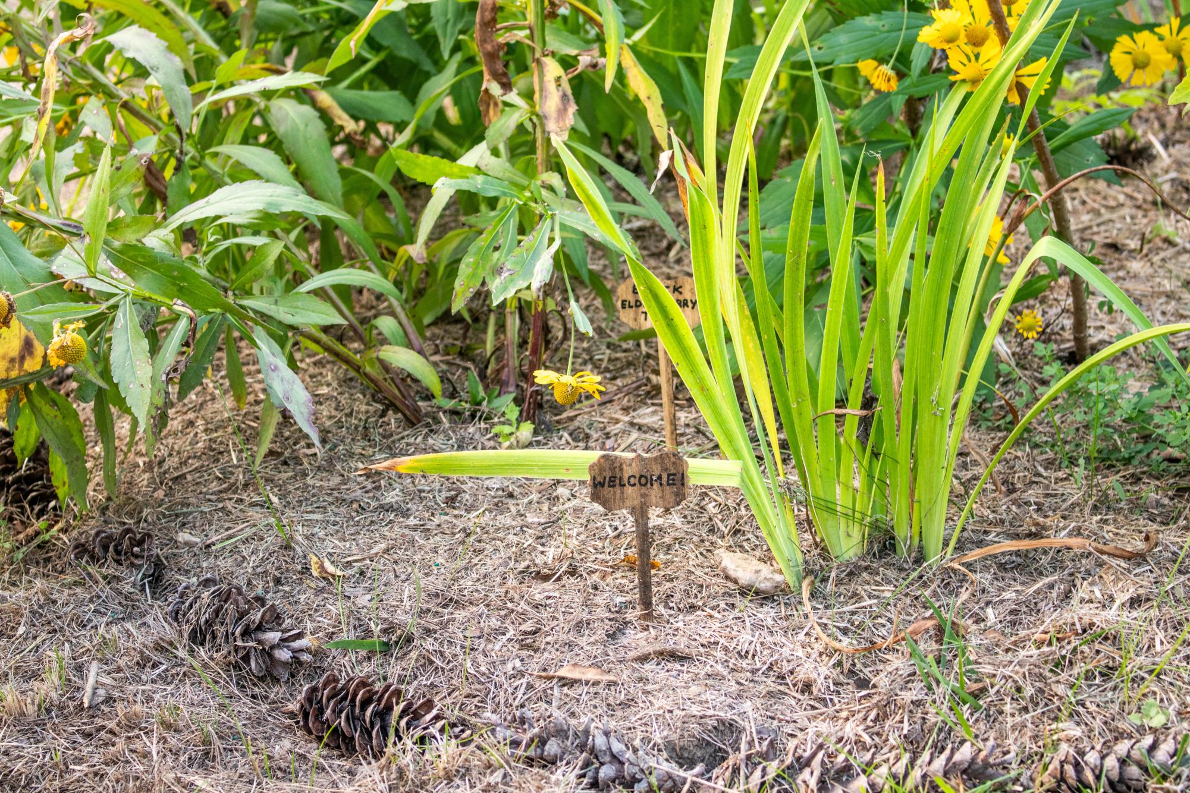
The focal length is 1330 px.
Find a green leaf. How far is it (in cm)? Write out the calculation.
Position in the image: (249, 203)
Opposite edges: (169, 219), (332, 208)
Span in pixels = √((332 − 169)² + (219 − 208)²) = 163 px
Real span ≈ 14.2 cm
Distance = focal length × real span / span in pixels = 1330 × 14.2 / 163 = 115.9 cm
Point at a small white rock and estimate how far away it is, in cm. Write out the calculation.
Position in the image: (751, 573)
Opposite edges: (719, 559), (784, 588)
Span in pixels = √((784 − 719)² + (588 − 559)²) = 71 px
Real span ≈ 6.2 cm
Distance = focal length × real span / span in pixels = 1330 × 6.2 / 71 = 116.1 cm
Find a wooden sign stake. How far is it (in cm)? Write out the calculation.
Position in the image: (663, 359)
Opposite edges: (662, 282), (672, 450)
Span in pixels = √((672 − 662)² + (450 − 282)²) = 168 px
Real span ≈ 15.6 cm
Distance = focal length × real span / span in pixels = 1330 × 15.6 / 168 = 123.5 cm
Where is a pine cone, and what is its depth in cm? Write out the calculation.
Position in the image: (364, 714)
Opposite edges: (294, 707), (456, 729)
Span in pixels = √((456 − 294)² + (729 − 707)²) = 163 px
Real span ≈ 12.7 cm
Distance = focal length × real span / span in pixels = 1330 × 12.7 / 163 = 103.6 cm
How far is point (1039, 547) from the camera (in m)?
1.143
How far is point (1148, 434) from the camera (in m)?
1.265
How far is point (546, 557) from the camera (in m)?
1.208
